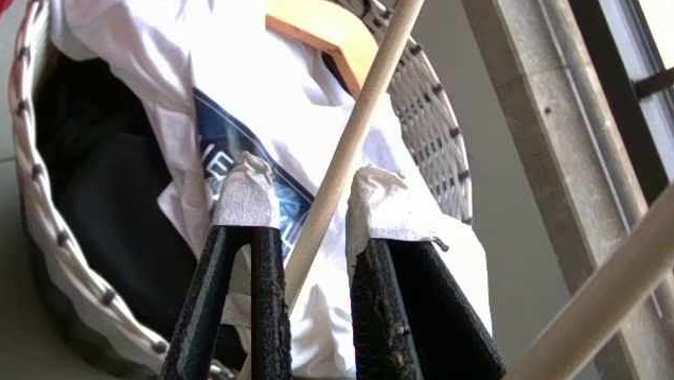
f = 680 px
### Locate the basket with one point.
[23, 90]

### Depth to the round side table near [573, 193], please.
The camera can't see the round side table from here.

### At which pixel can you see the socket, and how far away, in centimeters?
I can't spot any socket.

